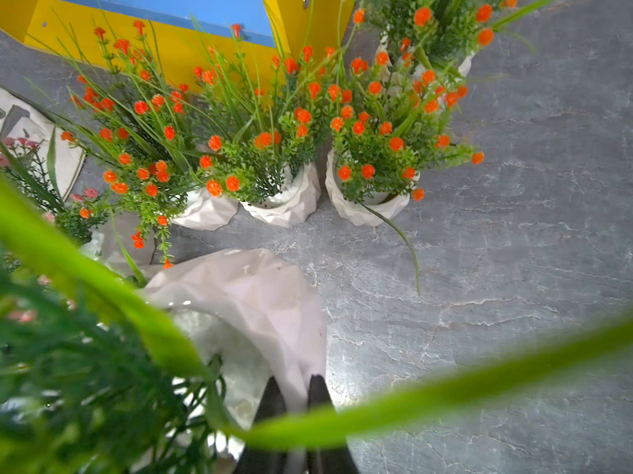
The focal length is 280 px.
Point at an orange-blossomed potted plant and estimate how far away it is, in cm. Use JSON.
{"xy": [260, 119], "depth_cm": 19.1}
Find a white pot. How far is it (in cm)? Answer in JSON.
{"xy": [287, 208], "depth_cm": 26.8}
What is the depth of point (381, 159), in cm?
20.2
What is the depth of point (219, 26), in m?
0.219
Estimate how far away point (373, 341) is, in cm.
31.4
